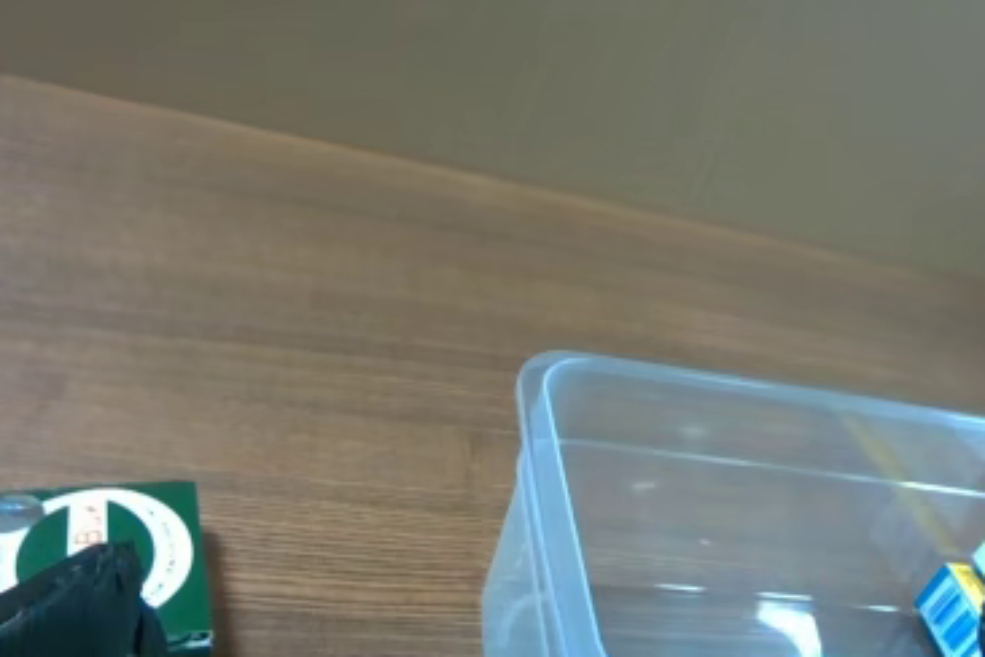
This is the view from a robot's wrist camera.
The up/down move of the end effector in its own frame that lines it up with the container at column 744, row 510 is 150 millimeters down.
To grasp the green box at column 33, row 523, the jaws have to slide left.
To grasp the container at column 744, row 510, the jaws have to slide right.
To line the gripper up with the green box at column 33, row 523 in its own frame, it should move 158 millimeters left and 105 millimeters down.
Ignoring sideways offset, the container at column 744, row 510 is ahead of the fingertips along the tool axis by 186 millimeters.
